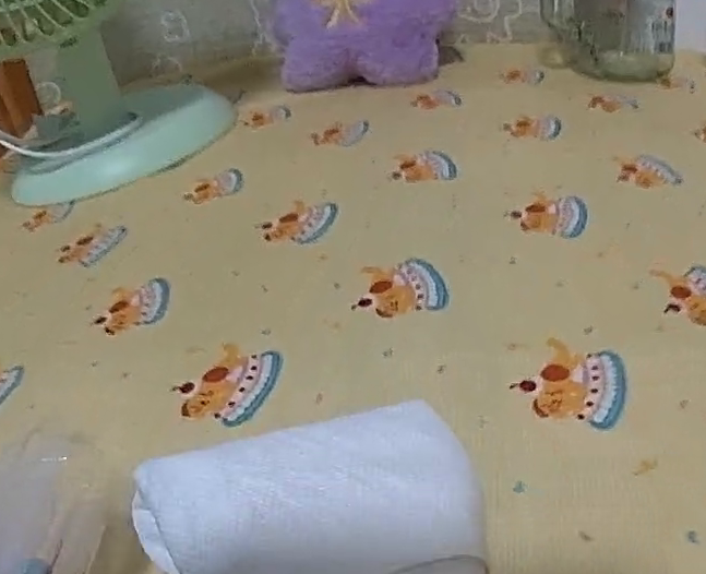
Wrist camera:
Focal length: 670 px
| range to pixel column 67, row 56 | 424 mm. |
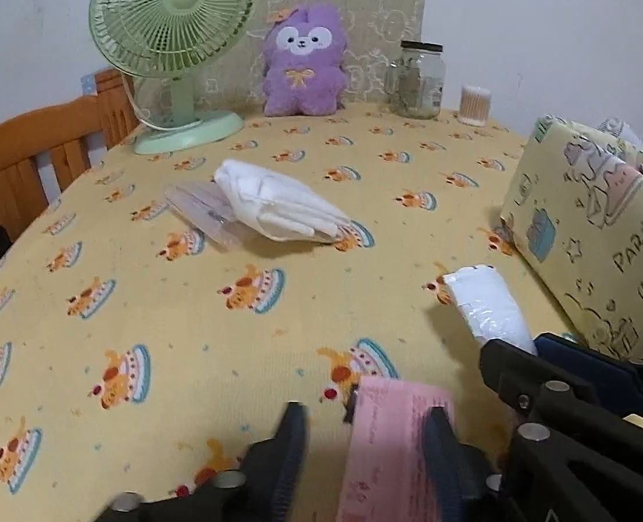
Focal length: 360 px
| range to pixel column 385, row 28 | 576 mm. |
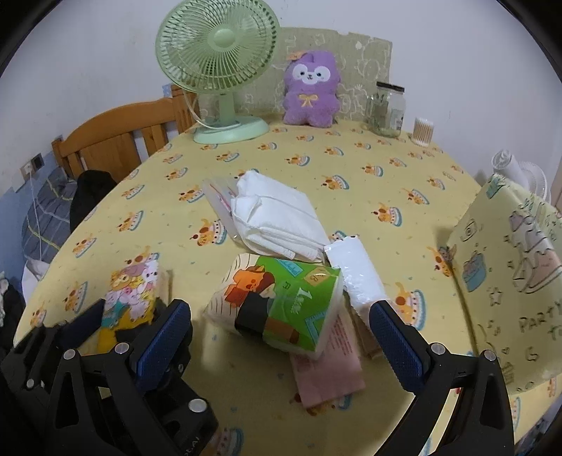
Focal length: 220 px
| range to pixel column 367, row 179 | 277 mm. |
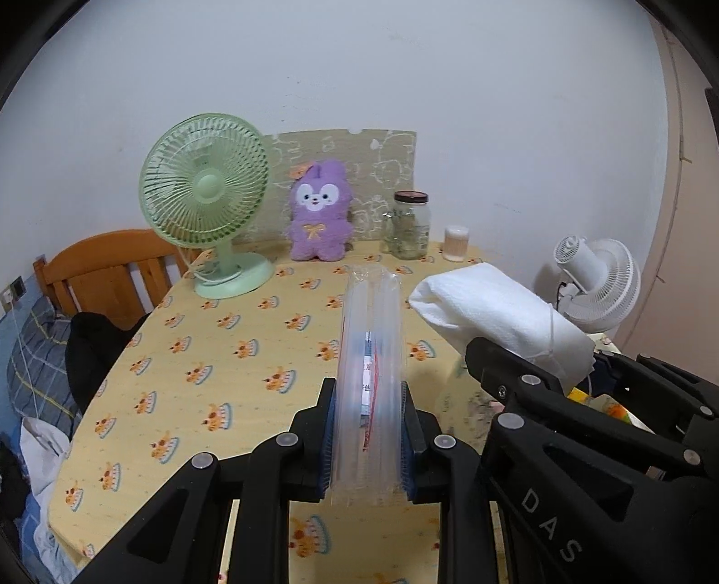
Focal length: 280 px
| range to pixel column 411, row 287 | 493 mm. |
